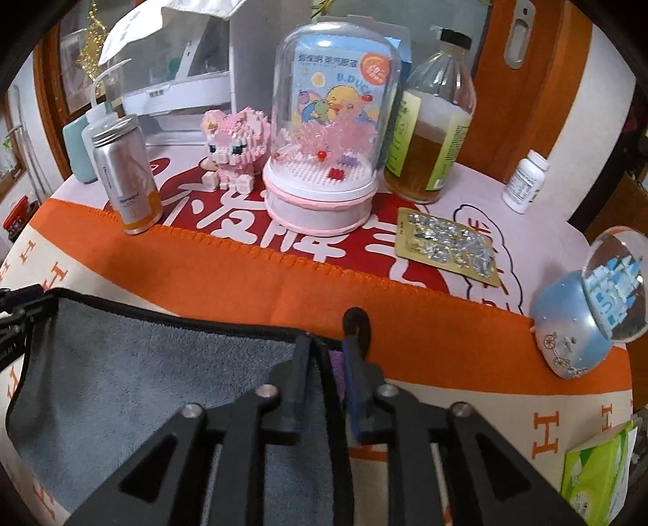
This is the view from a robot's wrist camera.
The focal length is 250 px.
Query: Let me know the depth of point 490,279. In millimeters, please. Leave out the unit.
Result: 203
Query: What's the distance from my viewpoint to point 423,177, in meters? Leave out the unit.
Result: 0.229
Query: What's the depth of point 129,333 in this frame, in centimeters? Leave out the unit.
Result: 13.3
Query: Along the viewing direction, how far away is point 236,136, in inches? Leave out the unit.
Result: 7.7
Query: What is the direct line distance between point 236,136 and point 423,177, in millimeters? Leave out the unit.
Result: 192
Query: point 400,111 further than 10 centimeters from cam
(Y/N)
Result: Y
